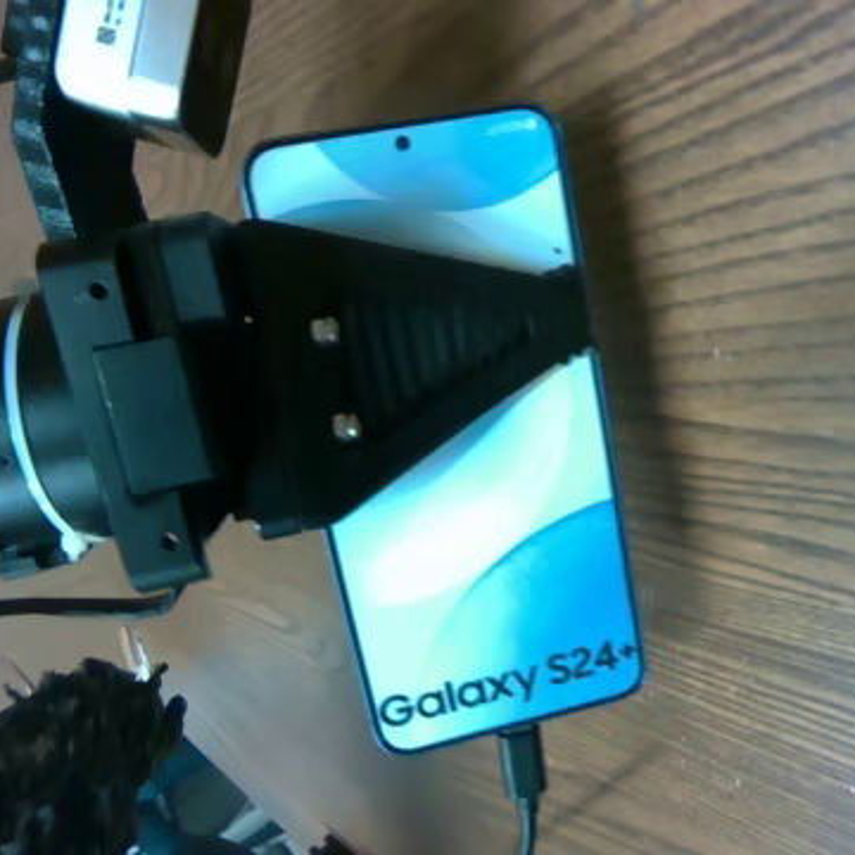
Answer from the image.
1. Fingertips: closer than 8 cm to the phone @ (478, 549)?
No
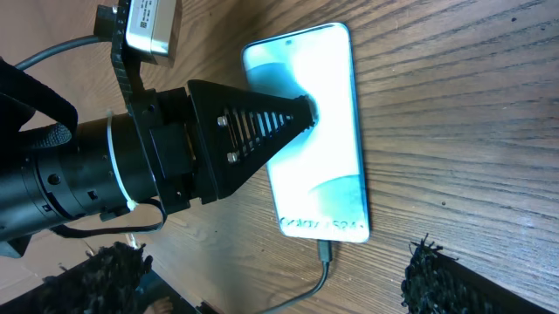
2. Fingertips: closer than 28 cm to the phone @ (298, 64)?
Yes
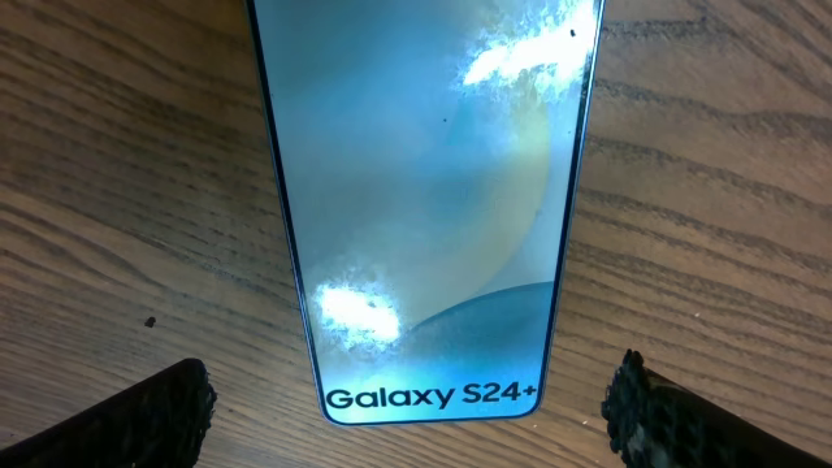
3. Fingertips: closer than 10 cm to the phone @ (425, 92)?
Yes
